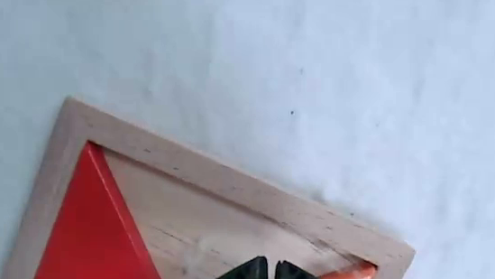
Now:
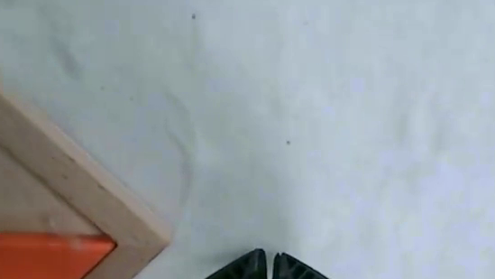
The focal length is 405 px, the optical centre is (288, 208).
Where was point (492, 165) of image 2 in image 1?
out of view
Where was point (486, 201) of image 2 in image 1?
out of view
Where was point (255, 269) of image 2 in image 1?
on the gripper
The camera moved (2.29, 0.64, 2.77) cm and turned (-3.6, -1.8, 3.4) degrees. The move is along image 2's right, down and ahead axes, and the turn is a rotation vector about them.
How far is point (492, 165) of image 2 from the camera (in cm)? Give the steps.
Same point in image 1: out of view, so can't triangulate
Depth: about 11.7 cm
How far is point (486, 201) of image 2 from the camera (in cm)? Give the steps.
Same point in image 1: out of view, so can't triangulate
Depth: about 12.0 cm
